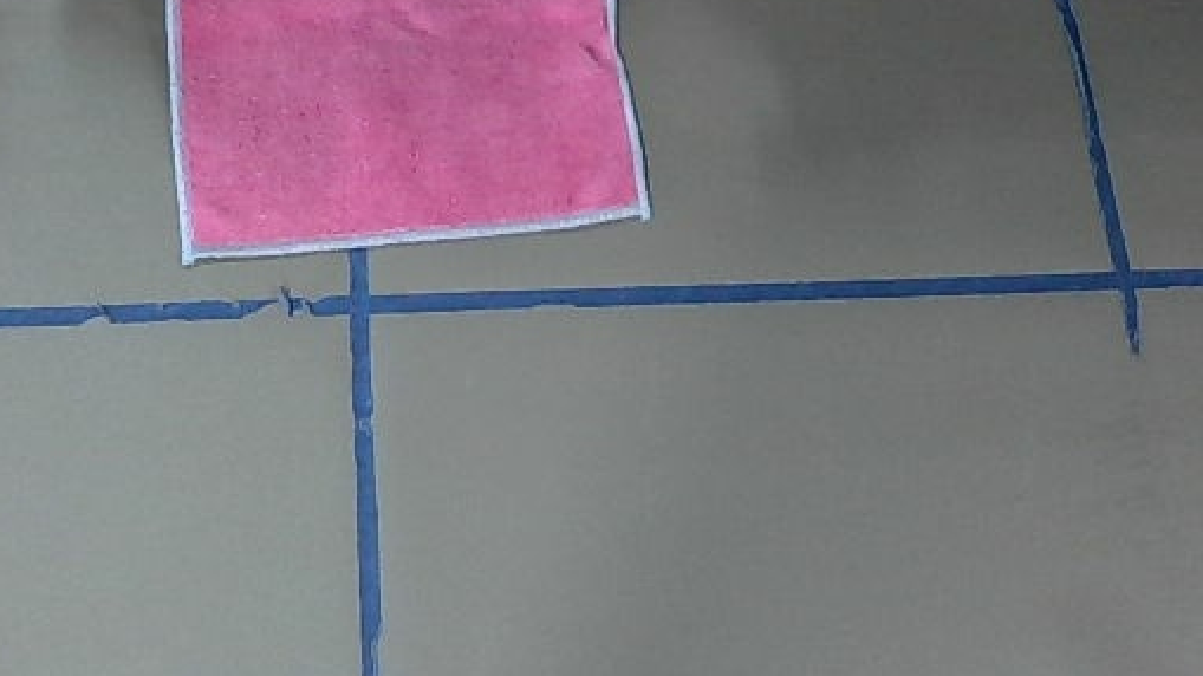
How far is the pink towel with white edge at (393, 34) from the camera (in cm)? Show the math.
Physical size ≈ 24.5 cm
Opposite edges: (170, 51), (616, 18)
Size in the image = √((616 − 170)² + (51 − 18)²) = 447 px
Focal length ≈ 1630 px
Depth = focal length × physical size / size in the image = 1630 × 24.5 / 447 = 89.3 cm
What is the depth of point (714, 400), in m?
0.817
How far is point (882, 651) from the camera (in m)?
0.776
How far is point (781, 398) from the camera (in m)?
0.821
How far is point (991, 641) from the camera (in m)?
0.779
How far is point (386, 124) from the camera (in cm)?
87.0
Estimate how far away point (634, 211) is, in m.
0.856
